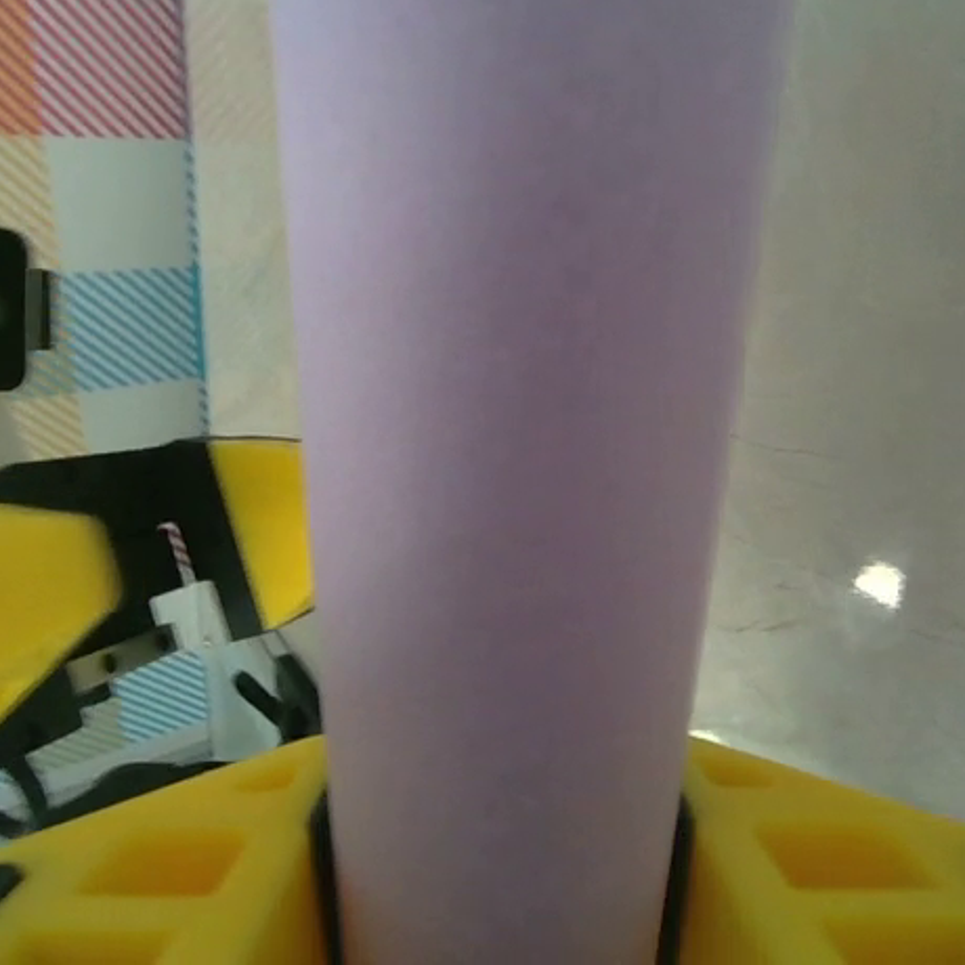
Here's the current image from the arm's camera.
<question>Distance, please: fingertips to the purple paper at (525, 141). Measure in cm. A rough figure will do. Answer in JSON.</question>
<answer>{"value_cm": 7}</answer>
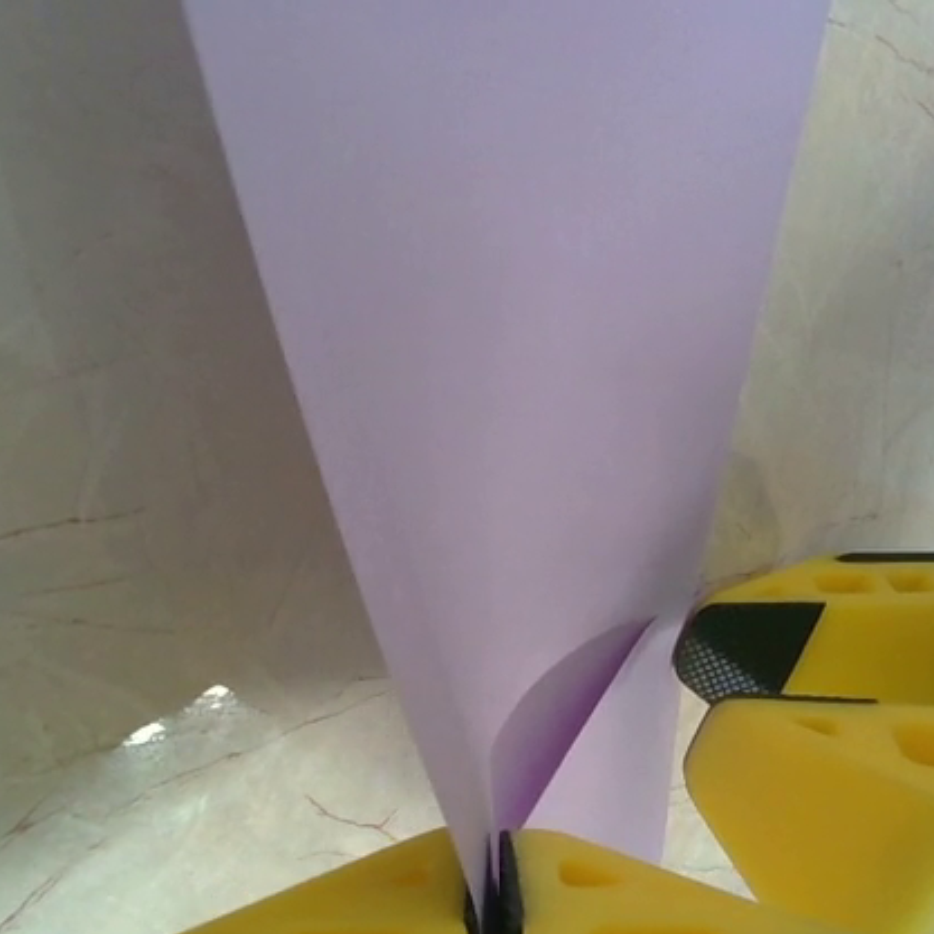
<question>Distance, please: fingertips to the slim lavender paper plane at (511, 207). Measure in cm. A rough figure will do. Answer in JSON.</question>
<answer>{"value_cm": 7}</answer>
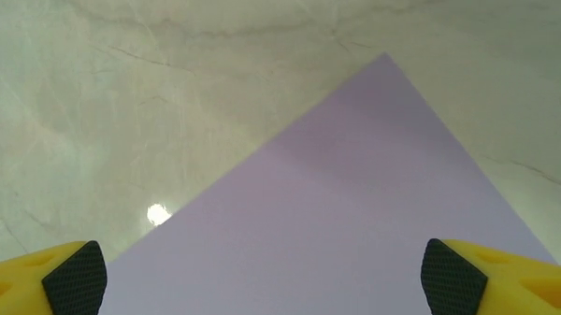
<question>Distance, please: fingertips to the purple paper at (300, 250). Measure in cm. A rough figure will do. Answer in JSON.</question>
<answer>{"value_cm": 6}</answer>
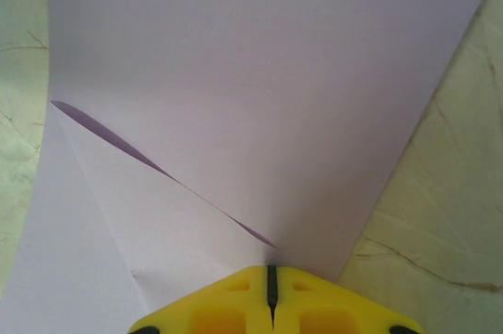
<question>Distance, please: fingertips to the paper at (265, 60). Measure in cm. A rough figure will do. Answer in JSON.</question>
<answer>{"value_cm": 6}</answer>
